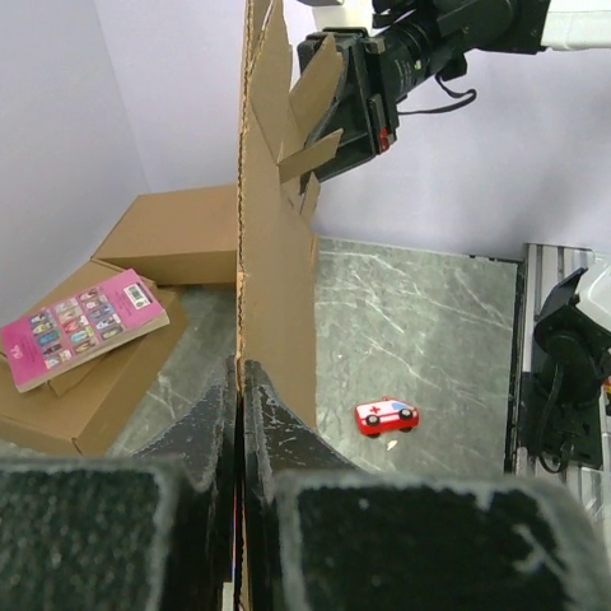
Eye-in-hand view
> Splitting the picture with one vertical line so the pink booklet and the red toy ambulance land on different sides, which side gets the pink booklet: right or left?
Left
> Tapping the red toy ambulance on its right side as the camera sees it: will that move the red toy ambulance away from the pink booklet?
No
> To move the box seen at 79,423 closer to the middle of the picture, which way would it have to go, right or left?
Right
